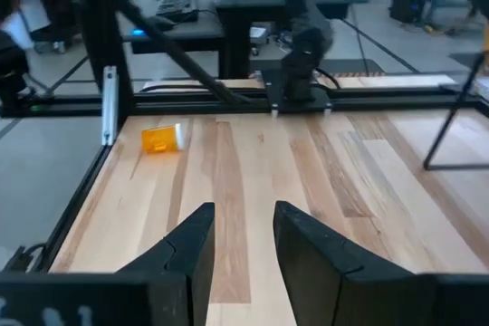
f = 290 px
Right or left: which way to slide the gripper toward the small orange bottle at (162, 139)? Return JSON. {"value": "left"}
What is the remaining forward travel for the fingers to reach the small orange bottle at (162, 139) (centimetres)? Return JSON. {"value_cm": 39}
